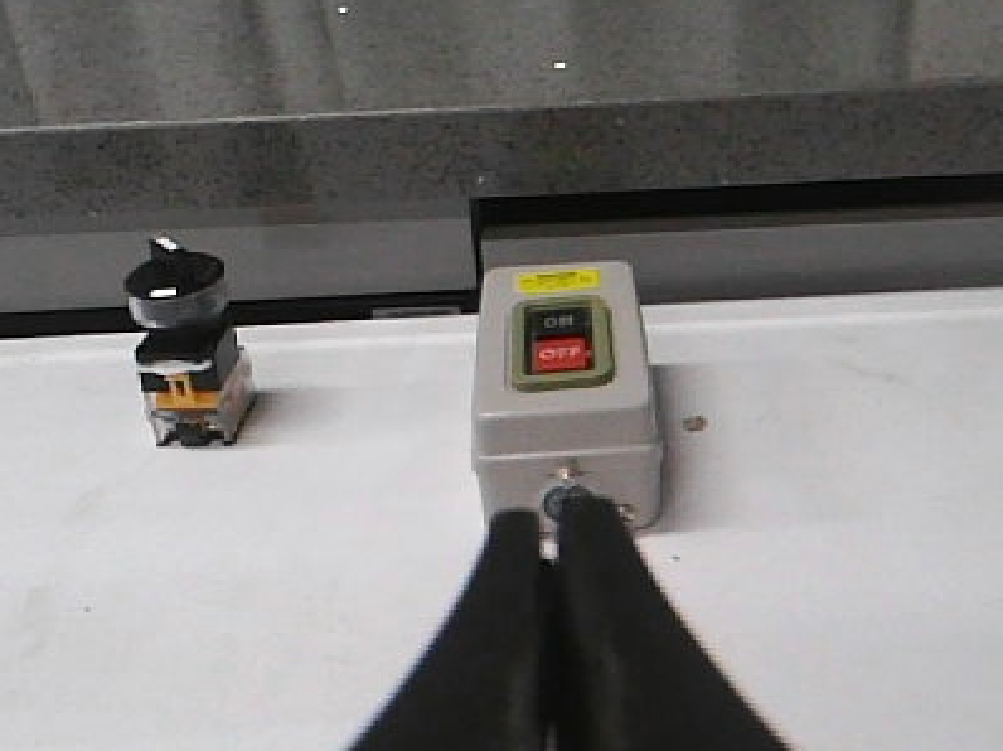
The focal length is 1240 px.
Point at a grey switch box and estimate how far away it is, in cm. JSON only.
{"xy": [563, 409], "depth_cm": 37.6}
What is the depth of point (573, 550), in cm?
10.1
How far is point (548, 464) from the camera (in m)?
0.382
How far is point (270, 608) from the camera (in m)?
0.379
